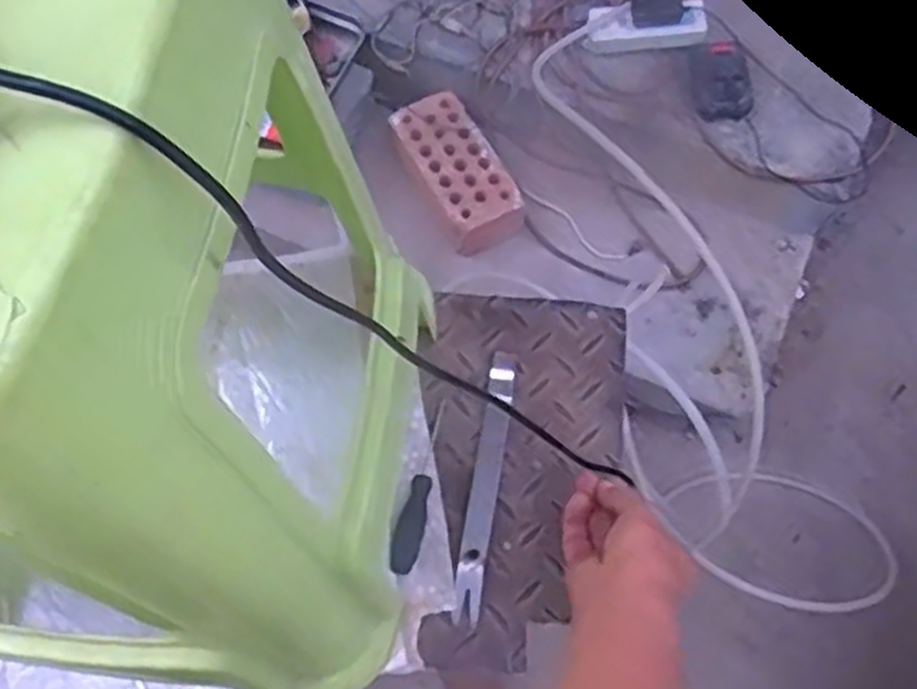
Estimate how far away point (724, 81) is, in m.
1.22
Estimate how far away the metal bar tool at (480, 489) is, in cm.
70.9
